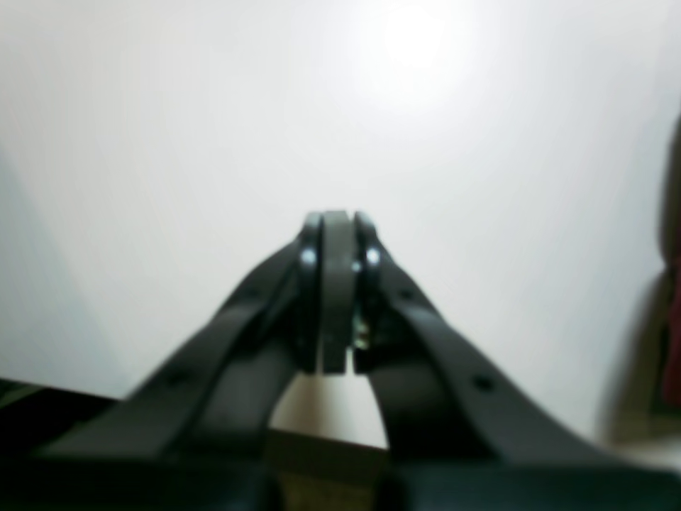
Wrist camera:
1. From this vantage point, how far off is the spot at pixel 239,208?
0.176 m
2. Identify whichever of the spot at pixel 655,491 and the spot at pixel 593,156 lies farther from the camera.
the spot at pixel 593,156
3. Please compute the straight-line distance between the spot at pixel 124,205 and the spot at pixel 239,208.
0.057 m
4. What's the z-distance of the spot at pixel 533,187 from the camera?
0.163 m
